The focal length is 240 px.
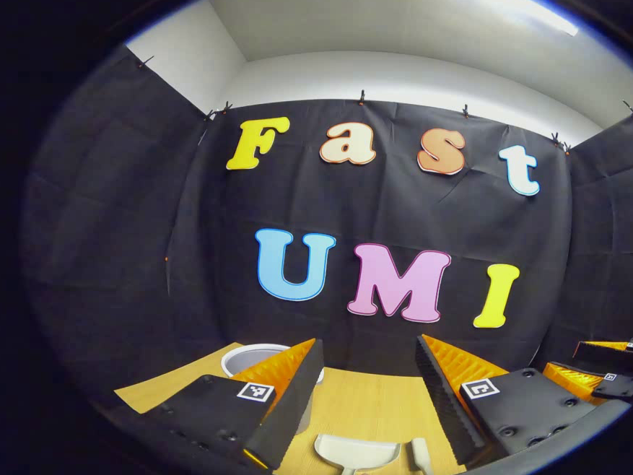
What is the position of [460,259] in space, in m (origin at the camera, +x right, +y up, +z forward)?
(0.459, -0.080, 0.636)

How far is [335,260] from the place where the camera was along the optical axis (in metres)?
0.753

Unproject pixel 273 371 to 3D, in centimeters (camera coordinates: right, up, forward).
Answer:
(-2.6, -7.5, 9.7)

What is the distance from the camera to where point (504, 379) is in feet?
0.163

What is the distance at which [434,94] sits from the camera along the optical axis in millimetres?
708

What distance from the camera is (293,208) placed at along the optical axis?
2.622 ft

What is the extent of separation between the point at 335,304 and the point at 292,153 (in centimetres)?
63.4

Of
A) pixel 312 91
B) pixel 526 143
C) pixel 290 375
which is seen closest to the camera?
pixel 290 375

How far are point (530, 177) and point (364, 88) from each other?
31.36 inches

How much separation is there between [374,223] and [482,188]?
408 millimetres

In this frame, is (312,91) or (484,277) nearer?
(484,277)

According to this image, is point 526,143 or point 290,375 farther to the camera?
point 526,143

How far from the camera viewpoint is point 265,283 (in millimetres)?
821

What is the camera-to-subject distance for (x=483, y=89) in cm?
64.4

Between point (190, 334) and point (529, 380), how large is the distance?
3.763 feet

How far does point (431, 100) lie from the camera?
713 millimetres

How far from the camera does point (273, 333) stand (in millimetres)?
825
